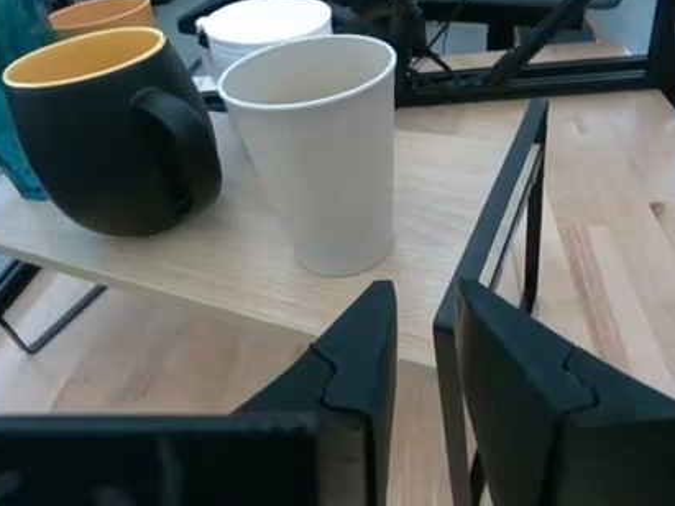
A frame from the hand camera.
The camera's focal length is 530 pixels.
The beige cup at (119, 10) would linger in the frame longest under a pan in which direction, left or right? Left
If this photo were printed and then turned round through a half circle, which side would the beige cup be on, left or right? Right
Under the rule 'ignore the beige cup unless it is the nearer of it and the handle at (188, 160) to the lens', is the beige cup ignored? Yes
